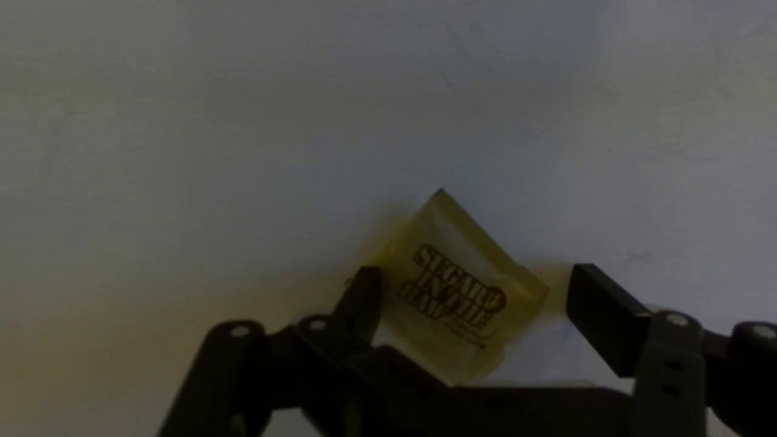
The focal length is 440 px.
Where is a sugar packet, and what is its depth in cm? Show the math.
Position in the image: (462, 292)
Edge pixels: (387, 244), (503, 350)
Apparent size = √((503 - 387)² + (350 - 244)²) = 157 px
Actual size ≈ 5.2 cm
Distance = focal length × actual size / apparent size = 440 × 5.2 / 157 = 14.6 cm
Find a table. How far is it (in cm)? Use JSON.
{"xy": [243, 152], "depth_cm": 15.1}
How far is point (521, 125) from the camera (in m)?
0.15
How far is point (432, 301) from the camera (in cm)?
14.5
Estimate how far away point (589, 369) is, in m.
0.17
